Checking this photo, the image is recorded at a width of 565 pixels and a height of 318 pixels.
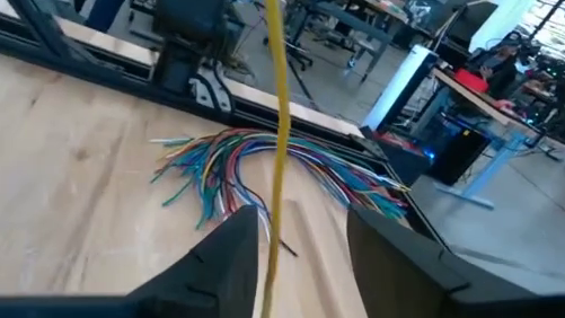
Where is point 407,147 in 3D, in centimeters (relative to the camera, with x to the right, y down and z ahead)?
(73.3, -7.0, 218.3)

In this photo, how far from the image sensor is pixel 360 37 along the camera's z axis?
4.59 m

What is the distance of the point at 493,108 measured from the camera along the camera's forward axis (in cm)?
265.0

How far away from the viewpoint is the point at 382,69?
4.89m

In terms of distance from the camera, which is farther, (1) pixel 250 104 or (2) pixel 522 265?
(2) pixel 522 265

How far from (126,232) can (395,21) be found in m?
4.28

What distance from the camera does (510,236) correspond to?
2787mm

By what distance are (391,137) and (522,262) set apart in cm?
130.7

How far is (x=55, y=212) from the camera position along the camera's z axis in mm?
271

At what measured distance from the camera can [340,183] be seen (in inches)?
20.02

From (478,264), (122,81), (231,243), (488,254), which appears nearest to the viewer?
(231,243)

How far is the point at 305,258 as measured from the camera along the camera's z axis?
361mm

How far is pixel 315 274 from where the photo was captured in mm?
349

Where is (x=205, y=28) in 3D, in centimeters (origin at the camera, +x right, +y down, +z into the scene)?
(-9.0, -15.2, 42.4)

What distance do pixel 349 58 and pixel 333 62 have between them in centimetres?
30.3

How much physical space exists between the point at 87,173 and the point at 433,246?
0.32 m

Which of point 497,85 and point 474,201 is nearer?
point 474,201

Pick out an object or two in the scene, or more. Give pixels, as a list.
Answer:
- yellow cord [283,106]
